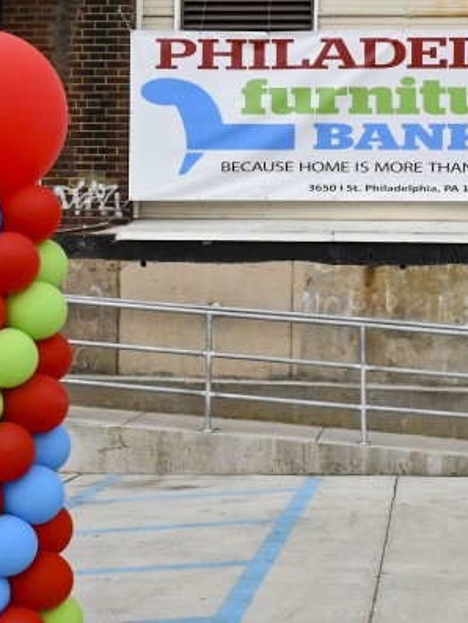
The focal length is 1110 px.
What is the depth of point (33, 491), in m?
3.607
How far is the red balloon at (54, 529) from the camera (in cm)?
374.4
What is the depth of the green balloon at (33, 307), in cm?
360.0
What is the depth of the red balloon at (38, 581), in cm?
363.7
